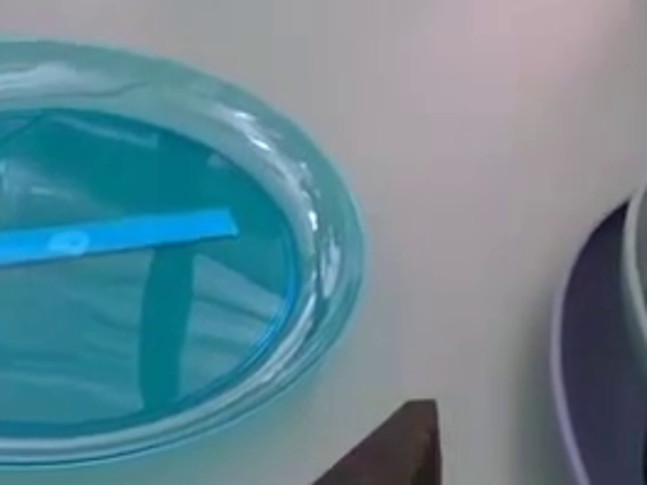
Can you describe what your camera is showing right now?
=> I see a translucent teal dish with a bright blue strip across it on a pale surface, part of a dark dish at the right, and a dark pointed shape at the bottom edge.
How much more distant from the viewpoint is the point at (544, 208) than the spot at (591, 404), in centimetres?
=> Around 8.4 cm, I think.
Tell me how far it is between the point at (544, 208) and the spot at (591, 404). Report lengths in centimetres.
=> Just about 10.1 cm.
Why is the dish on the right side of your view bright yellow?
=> It isn't yellow; it's dark purplish.
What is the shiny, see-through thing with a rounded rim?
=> A teal plate or shallow dish.
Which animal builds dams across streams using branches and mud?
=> Beavers build dams out of branches and mud.
